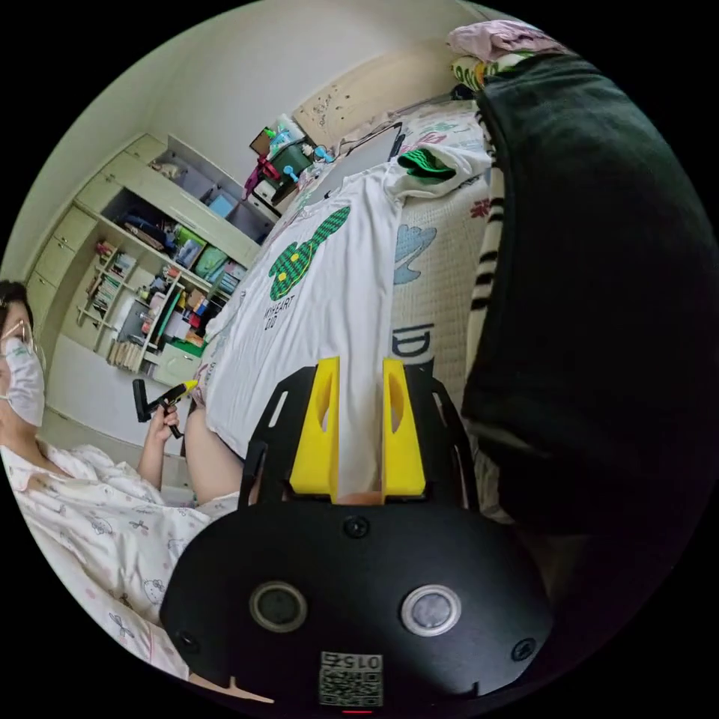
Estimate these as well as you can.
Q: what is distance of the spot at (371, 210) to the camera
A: It's roughly 1.8 feet from the lens.
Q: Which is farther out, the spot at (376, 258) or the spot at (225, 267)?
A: I think the spot at (225, 267).
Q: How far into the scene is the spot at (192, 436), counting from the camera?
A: Its depth is about 2.2 feet.
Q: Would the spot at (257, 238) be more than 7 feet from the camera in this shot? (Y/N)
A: Y
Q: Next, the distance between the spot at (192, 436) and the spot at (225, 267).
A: About 12.3 feet.
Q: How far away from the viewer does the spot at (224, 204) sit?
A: Its depth is about 9.6 feet.
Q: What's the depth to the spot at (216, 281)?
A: I'd estimate 8.7 feet.
